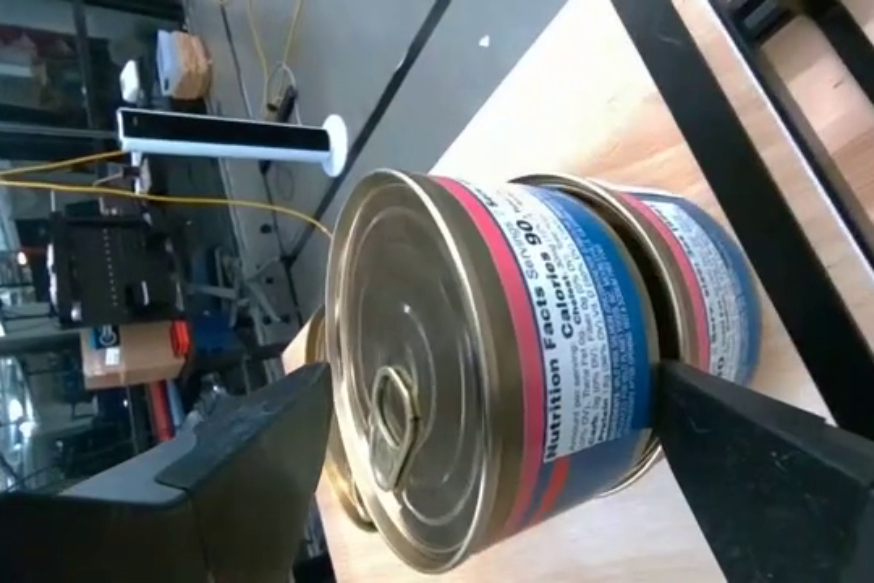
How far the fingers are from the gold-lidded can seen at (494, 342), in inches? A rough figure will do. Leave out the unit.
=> 1
